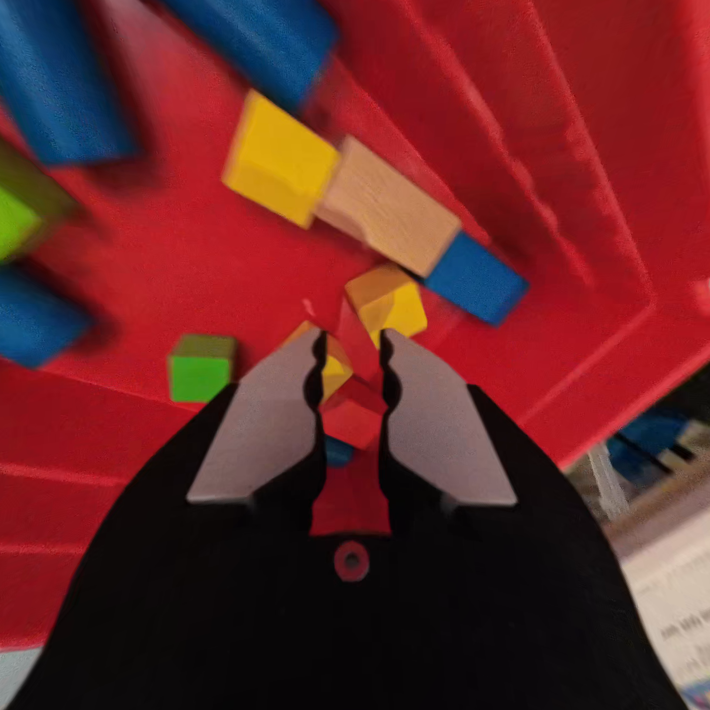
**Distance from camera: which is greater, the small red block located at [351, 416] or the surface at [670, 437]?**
The surface at [670, 437]

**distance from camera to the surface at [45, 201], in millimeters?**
99 mm

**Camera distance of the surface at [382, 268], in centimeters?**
15.8 cm

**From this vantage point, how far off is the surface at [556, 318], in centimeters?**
15.5 cm

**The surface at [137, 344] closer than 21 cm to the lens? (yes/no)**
Yes

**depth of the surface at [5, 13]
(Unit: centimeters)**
7.1 cm

